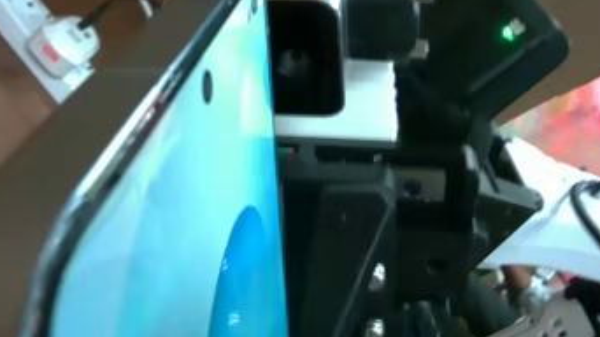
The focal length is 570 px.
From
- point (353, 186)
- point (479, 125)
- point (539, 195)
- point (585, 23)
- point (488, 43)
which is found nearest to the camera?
point (353, 186)

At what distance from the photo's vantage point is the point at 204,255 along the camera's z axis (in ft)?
0.25

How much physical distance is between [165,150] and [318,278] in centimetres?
8.3

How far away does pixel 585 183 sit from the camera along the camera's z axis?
0.32m

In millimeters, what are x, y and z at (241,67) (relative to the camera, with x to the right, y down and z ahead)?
(-9, -16, 89)

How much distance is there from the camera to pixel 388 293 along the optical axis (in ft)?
0.54

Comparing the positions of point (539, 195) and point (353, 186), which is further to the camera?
point (539, 195)

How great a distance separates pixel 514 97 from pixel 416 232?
0.290ft

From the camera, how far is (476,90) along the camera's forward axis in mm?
220

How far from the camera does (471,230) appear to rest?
17.9 centimetres

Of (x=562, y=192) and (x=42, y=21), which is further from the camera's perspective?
(x=42, y=21)

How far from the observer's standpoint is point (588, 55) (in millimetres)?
887

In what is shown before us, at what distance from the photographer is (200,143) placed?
0.07m

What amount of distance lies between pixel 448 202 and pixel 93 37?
48.6 centimetres

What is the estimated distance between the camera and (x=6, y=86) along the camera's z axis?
523mm

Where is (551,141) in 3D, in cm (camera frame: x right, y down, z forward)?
(120.6, -13.0, 267.4)

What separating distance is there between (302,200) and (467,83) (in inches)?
3.90

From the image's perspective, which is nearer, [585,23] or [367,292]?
[367,292]

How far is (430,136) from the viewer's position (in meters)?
0.23

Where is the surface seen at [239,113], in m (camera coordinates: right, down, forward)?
(-0.009, -0.009, 0.089)

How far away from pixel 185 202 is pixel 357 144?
97mm

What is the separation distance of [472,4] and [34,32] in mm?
460

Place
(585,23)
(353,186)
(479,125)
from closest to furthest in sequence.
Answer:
(353,186)
(479,125)
(585,23)
